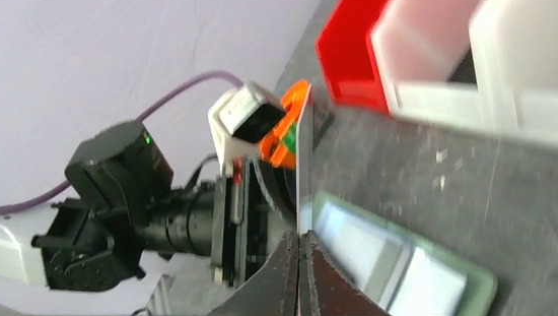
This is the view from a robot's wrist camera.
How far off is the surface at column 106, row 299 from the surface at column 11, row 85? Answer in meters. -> 0.410 m.
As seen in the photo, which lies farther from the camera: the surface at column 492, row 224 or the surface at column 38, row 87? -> The surface at column 38, row 87.
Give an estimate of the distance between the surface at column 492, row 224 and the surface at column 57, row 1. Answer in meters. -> 0.749 m.
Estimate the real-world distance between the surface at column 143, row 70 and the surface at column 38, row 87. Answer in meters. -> 0.170 m.
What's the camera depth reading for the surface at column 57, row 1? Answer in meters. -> 0.747 m.
